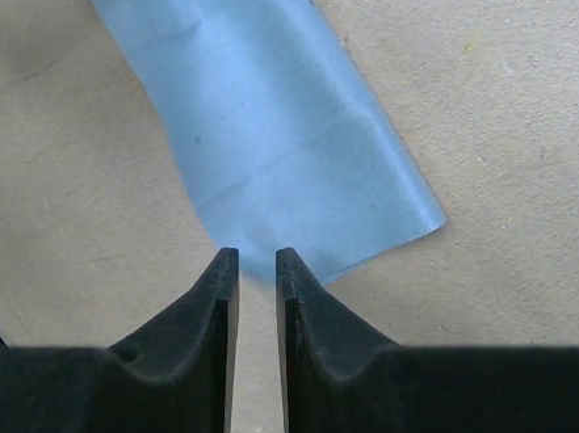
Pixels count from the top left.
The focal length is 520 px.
Looking at this frame, how far are the fingertips from the light-blue cloth located at (292,156)? Tell me briefly.
=> Something like 3.4cm.
